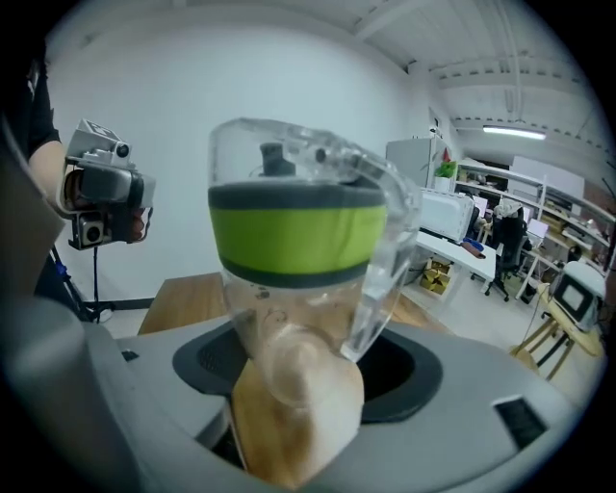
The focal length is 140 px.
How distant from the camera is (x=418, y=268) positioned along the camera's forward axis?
4.661ft

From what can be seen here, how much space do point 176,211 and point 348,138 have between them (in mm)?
1509

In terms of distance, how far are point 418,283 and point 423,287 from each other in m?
0.07

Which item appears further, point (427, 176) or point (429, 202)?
point (427, 176)

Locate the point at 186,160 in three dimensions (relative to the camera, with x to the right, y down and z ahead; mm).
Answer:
(-815, -577, 730)

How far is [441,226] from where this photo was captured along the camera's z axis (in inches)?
25.16

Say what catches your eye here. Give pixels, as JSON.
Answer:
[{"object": "clear bottle", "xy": [294, 232]}]

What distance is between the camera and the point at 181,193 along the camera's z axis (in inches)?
31.25

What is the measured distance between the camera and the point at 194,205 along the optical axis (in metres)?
0.86

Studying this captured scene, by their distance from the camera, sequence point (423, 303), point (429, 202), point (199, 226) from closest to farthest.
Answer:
point (429, 202)
point (199, 226)
point (423, 303)

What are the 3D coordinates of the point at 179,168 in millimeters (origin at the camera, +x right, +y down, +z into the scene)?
(-865, -522, 731)

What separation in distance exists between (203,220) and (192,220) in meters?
0.08

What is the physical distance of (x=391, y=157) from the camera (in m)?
1.25

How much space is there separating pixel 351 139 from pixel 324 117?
0.31 m

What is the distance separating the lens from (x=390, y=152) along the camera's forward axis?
1244 mm

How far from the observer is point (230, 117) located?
739mm

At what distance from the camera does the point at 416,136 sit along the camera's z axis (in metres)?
1.27
